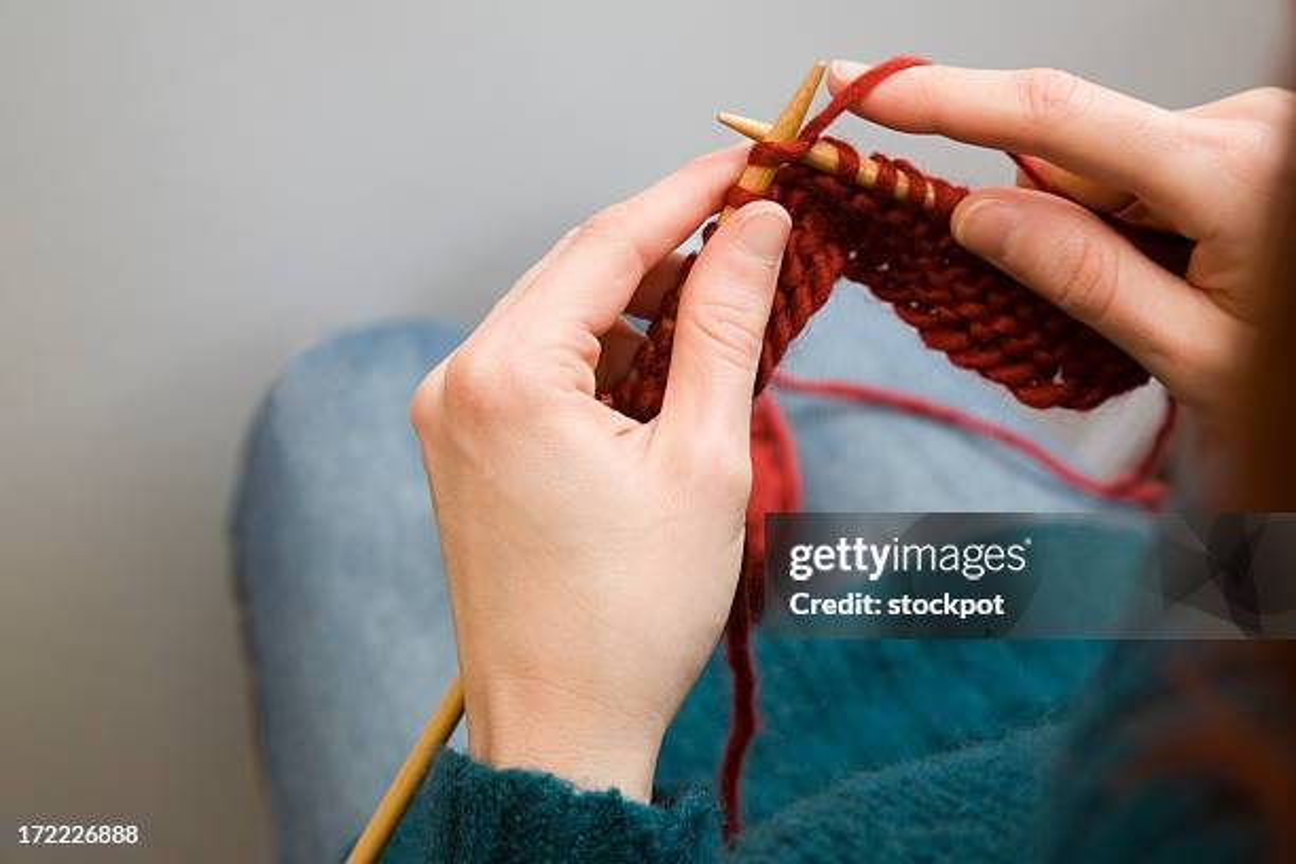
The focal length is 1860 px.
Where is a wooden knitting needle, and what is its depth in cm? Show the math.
Pixel: (824, 157)
Edges: (716, 115), (934, 202)
Apparent size = √((934 − 716)² + (202 − 115)²) = 235 px
True size ≈ 6.0 cm
Distance from the camera = focal length × true size / apparent size = 1860 × 6.0 / 235 = 47.5 cm
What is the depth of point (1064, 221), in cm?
47.5
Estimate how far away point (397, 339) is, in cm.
71.0
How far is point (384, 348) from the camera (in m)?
0.705
